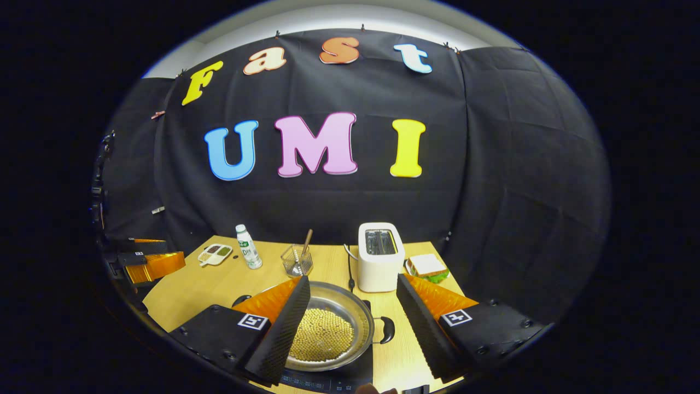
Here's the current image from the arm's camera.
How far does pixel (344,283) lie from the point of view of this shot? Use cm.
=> around 53.2 centimetres
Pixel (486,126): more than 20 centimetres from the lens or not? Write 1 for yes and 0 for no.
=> 1
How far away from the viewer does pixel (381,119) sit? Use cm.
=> around 71.5 centimetres
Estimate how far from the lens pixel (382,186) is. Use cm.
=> around 82.6 centimetres
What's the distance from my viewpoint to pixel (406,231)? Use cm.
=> around 91.1 centimetres
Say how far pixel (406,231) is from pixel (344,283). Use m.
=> around 0.512 metres
